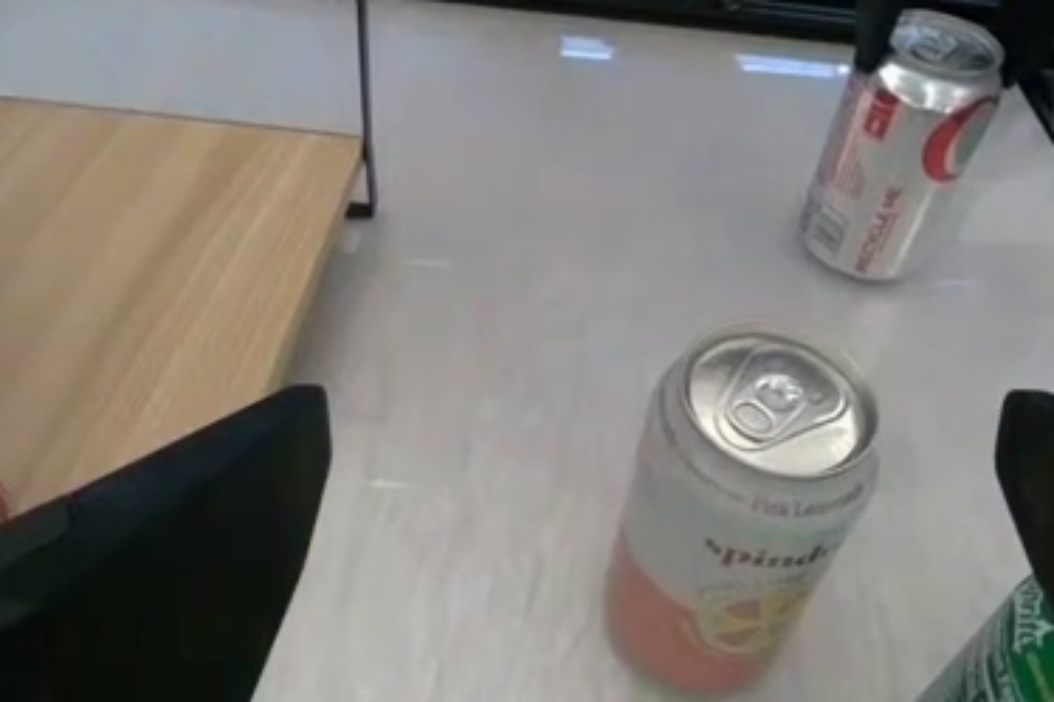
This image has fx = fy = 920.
Question: The pink can: how wide? [metres] No need to be exact. Format: JSON
Answer: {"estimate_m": 0.06}

Question: What depth would a depth sensor at the camera report for the pink can? [metres] No need to be exact. Format: JSON
Answer: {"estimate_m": 0.23}

